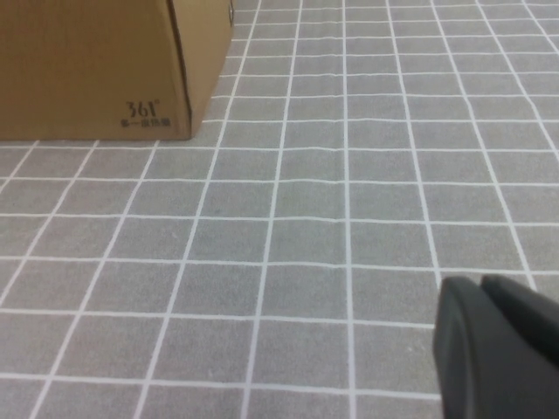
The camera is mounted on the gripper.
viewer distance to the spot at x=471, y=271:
30cm.
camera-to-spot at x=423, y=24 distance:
55cm.
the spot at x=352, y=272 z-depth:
30cm.
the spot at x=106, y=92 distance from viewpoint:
38cm.
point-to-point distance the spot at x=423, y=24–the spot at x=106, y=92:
34cm.
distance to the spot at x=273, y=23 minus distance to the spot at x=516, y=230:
25cm.
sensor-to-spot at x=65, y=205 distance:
36cm.
